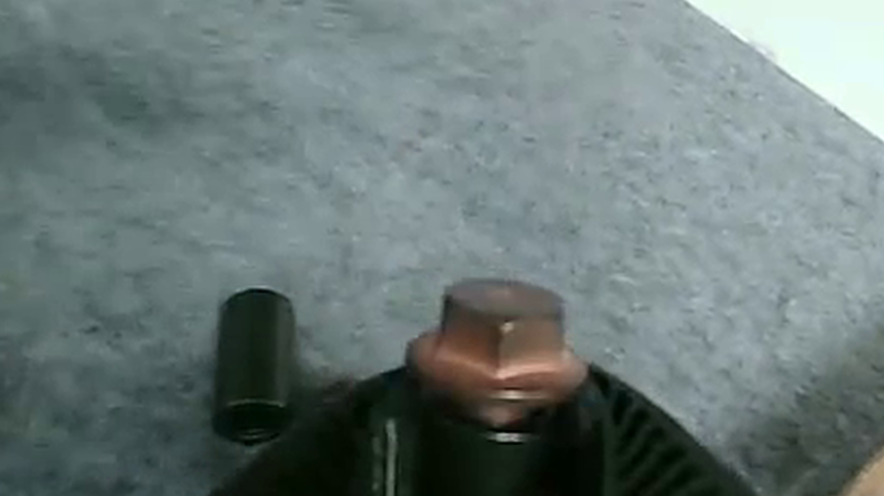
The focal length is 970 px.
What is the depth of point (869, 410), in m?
0.316
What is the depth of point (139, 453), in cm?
21.2
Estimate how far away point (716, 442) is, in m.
0.279
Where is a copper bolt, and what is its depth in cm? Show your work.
Position in the image: (501, 360)
Edge pixels: (442, 306), (569, 393)
Apparent size = sqrt((569 - 442)^2 + (393 - 306)^2) = 154 px
Actual size ≈ 1.9 cm
Distance from the camera = focal length * actual size / apparent size = 970 * 1.9 / 154 = 12.0 cm
